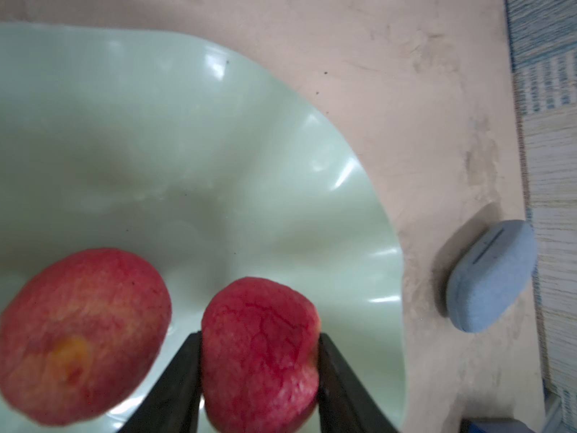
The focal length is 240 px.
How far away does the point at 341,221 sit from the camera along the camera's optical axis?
0.445 feet

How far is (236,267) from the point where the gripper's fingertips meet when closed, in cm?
6.0

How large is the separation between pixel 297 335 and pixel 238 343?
0.019 meters

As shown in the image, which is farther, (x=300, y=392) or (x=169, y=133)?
(x=169, y=133)

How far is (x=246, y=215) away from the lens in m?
0.144

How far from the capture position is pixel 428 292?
10.58 inches

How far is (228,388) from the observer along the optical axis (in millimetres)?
71

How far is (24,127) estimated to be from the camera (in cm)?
6.4

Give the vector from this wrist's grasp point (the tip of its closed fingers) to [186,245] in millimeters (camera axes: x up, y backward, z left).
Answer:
(33, -37, 45)

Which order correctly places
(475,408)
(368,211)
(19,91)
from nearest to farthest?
(19,91)
(368,211)
(475,408)

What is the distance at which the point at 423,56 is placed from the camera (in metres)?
0.263

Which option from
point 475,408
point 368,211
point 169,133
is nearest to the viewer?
point 169,133

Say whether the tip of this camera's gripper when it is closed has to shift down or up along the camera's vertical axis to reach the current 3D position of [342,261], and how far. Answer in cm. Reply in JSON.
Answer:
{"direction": "up", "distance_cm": 2.4}

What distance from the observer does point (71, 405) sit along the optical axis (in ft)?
0.227

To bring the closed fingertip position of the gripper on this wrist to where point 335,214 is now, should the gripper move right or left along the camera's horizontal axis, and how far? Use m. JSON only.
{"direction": "right", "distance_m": 0.037}

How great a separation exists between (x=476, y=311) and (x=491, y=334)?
128mm

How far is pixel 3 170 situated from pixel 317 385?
119 millimetres

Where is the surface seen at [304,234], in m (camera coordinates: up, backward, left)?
(-0.010, -0.145, -0.008)

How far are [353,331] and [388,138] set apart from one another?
0.164 meters

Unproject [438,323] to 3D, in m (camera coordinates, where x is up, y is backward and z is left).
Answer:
(-0.103, -0.278, -0.154)

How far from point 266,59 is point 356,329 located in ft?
0.562

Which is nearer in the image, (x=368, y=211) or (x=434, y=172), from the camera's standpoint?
(x=368, y=211)

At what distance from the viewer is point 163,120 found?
91 millimetres

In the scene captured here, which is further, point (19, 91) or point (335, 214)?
point (335, 214)

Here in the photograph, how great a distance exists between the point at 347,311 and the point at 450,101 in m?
0.265

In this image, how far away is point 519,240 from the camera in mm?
289

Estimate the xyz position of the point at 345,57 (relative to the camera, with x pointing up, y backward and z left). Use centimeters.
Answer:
(12.2, -20.3, -4.5)
